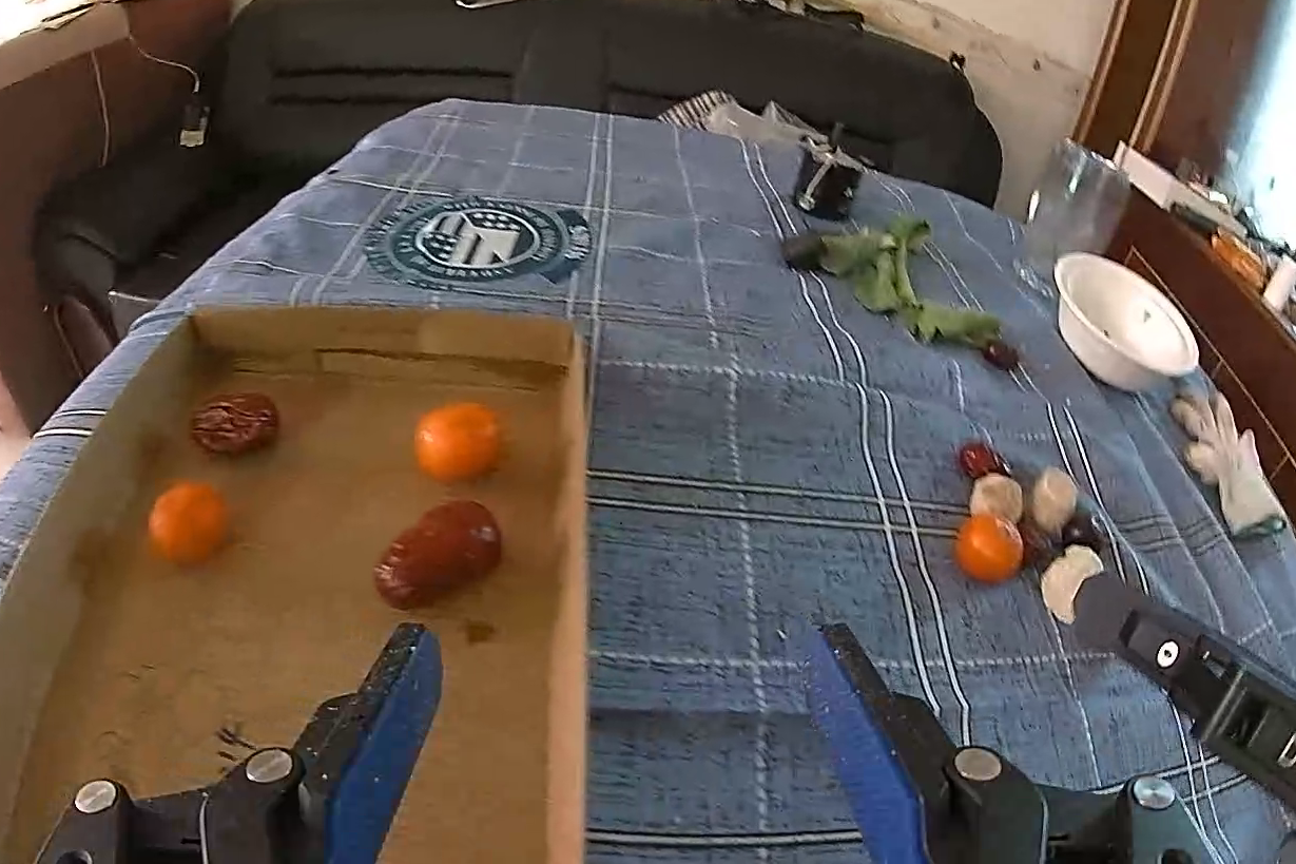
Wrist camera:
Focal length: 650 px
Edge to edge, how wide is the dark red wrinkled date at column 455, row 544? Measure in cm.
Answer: 2.6 centimetres
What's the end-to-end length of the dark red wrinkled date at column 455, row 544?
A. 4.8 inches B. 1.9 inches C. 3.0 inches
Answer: B
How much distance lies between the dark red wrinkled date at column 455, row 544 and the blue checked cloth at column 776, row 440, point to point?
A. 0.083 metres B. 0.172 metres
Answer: B
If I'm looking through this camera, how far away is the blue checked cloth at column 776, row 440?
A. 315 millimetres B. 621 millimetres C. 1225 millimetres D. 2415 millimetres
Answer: A
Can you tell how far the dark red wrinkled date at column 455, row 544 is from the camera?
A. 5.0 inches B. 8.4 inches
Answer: B
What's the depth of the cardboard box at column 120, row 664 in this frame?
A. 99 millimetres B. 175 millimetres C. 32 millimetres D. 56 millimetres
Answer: B
